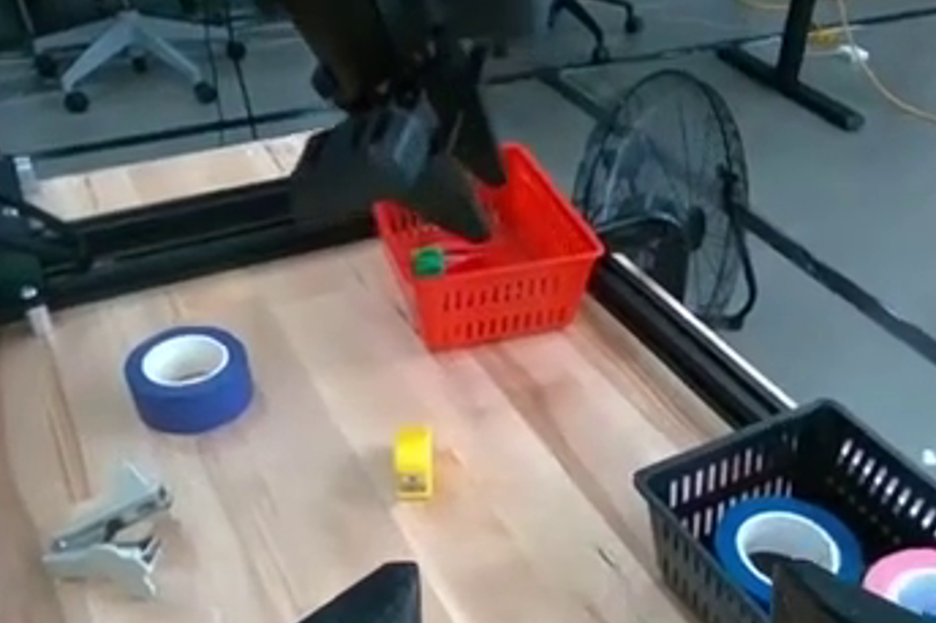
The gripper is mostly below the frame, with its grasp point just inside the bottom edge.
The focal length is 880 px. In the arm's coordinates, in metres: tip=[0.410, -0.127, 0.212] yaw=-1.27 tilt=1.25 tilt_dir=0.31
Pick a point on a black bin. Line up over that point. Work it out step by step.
Black bin: at (809, 455)
Where the gripper would land: below the image
Error right in the image ≈ 0.120 m
Error up in the image ≈ 0.240 m
Image right, in the arm's axes = (cos(yaw), sin(yaw)) = (cos(-1.27), sin(-1.27)) = (0.296, -0.955)
Image up, in the arm's axes = (-sin(yaw), cos(yaw)) = (0.955, 0.296)
Move = error right * image right + error up * image up = 0.120 * (0.296, -0.955) + 0.240 * (0.955, 0.296) = (0.265, -0.044) m
Goal = tip + move = (0.410, -0.127) + (0.265, -0.044) = (0.675, -0.171) m
Length of the move = sqrt(0.265^2 + (-0.044)^2) = 0.269 m
Lined up already (within 0.02 m)? 0.269 >= 0.02, so no
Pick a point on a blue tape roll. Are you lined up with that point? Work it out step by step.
Blue tape roll: at (191, 387)
Where the gripper would land: below the image
Error right in the image ≈ -0.180 m
Error up in the image ≈ 0.286 m
Image right, in the arm's axes = (cos(yaw), sin(yaw)) = (cos(-1.27), sin(-1.27)) = (0.296, -0.955)
Image up, in the arm's axes = (-sin(yaw), cos(yaw)) = (0.955, 0.296)
Move = error right * image right + error up * image up = -0.180 * (0.296, -0.955) + 0.286 * (0.955, 0.296) = (0.220, 0.257) m
Goal = tip + move = (0.410, -0.127) + (0.220, 0.257) = (0.630, 0.130) m
Length of the move = sqrt(0.220^2 + 0.257^2) = 0.338 m
Lined up (within 0.02 m)? 0.338 >= 0.02, so no
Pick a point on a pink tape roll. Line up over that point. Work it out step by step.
Pink tape roll: at (929, 580)
Where the gripper would land: below the image
Error right in the image ≈ 0.140 m
Error up in the image ≈ 0.152 m
Image right, in the arm's axes = (cos(yaw), sin(yaw)) = (cos(-1.27), sin(-1.27)) = (0.296, -0.955)
Image up, in the arm's axes = (-sin(yaw), cos(yaw)) = (0.955, 0.296)
Move = error right * image right + error up * image up = 0.140 * (0.296, -0.955) + 0.152 * (0.955, 0.296) = (0.187, -0.089) m
Goal = tip + move = (0.410, -0.127) + (0.187, -0.089) = (0.597, -0.216) m
Length of the move = sqrt(0.187^2 + (-0.089)^2) = 0.207 m
Lined up already (within 0.02 m)? 0.207 >= 0.02, so no
